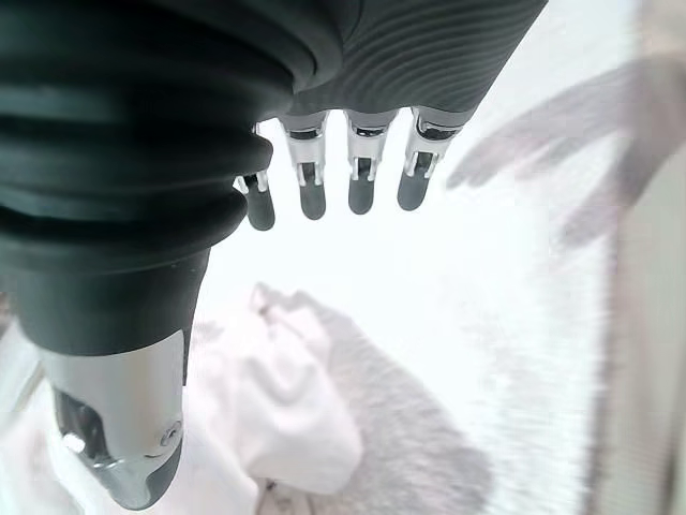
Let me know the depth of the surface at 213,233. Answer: 2.4 in.
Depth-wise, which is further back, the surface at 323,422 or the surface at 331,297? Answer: The surface at 331,297.
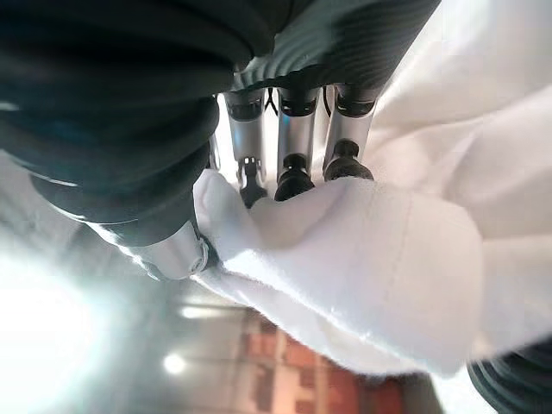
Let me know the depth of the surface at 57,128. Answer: 1.7 in.
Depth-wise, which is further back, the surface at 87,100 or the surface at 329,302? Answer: The surface at 329,302.
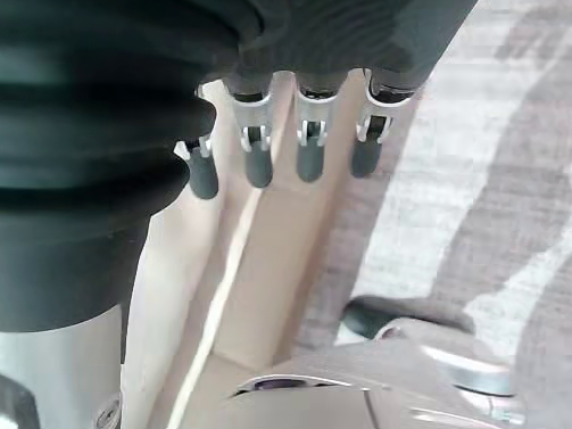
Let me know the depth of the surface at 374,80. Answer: 4.4 in.
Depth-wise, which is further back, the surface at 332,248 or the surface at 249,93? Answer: The surface at 332,248.
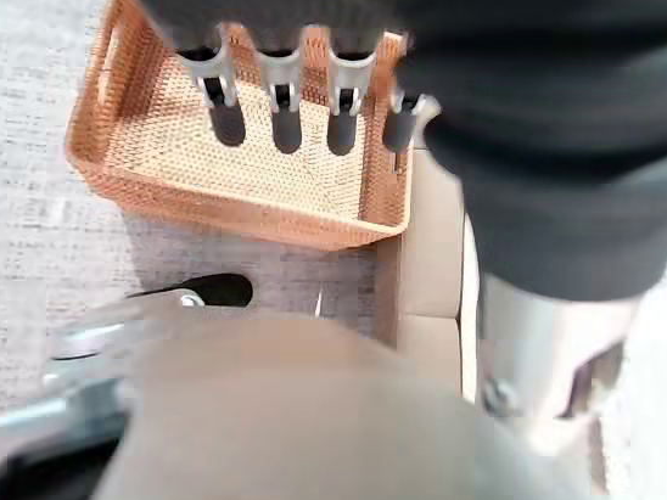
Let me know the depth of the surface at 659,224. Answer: 2.3 in.
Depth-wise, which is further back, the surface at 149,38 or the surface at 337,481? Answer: The surface at 149,38.
